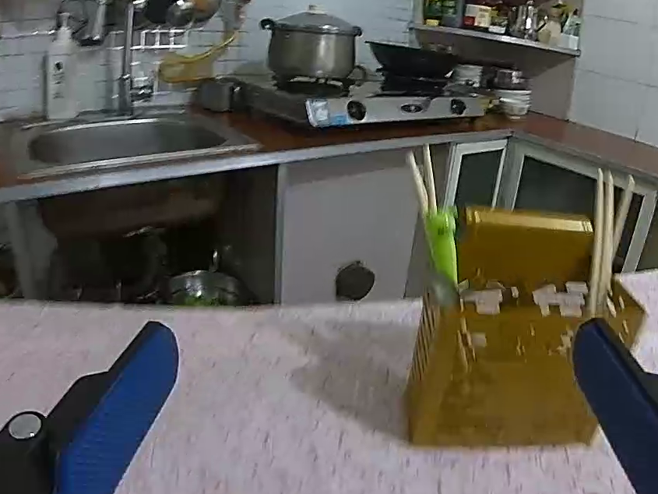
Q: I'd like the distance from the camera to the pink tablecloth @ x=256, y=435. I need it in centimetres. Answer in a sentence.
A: From the lens, the pink tablecloth is about 31.4 centimetres away.
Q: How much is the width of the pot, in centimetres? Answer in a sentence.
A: The span of the pot from edge to edge is 24.2 centimetres.
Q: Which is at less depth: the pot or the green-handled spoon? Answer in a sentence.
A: Looking at the pot and the green-handled spoon, what sits nearer the lens is the green-handled spoon.
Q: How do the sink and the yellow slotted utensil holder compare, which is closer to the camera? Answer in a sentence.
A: For the sink versus the yellow slotted utensil holder, closer to the camera is the yellow slotted utensil holder.
